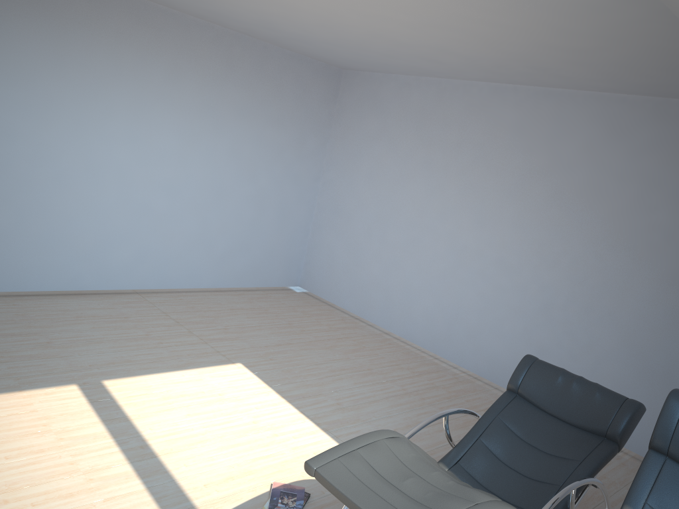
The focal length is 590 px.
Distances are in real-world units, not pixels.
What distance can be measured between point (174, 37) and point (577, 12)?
410 centimetres

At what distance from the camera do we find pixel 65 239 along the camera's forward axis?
5684mm

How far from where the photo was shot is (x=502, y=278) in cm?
583

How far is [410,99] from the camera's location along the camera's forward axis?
22.0 feet

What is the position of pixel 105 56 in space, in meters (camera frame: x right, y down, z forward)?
(-2.17, -1.84, 5.47)

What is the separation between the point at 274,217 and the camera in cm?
737

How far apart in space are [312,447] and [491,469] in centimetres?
124

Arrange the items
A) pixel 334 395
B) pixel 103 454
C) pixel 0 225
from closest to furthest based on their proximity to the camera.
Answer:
pixel 103 454 < pixel 334 395 < pixel 0 225

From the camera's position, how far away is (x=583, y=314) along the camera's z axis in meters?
5.26

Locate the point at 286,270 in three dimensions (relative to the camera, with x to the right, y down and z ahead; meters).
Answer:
(-0.70, 0.21, 7.76)

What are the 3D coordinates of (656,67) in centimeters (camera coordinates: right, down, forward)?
(211, -124, 392)

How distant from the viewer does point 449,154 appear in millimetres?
6314

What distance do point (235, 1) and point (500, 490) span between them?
4062 millimetres

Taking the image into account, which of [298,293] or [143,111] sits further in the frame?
[298,293]

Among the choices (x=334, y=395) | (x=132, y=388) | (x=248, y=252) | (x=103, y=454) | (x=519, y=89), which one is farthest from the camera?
(x=248, y=252)

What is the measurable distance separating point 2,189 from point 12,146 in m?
0.40

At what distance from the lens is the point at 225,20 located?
577 centimetres

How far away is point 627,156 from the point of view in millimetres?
5027

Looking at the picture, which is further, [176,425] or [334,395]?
[334,395]

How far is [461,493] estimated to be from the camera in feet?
8.08

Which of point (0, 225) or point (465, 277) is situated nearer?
point (0, 225)

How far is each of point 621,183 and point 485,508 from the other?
3.65 metres

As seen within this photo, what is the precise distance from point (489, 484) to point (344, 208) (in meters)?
4.64
